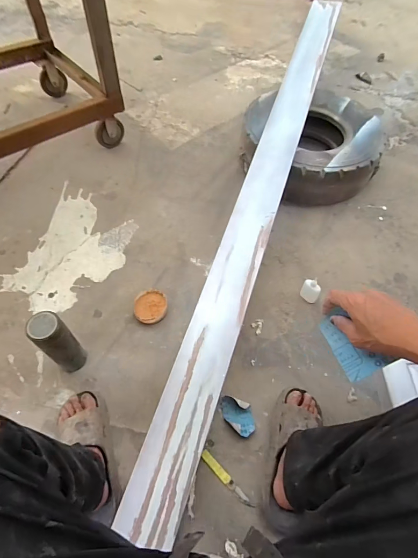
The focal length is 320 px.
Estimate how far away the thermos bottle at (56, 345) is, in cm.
75.2
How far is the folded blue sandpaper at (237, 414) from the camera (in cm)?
78.2
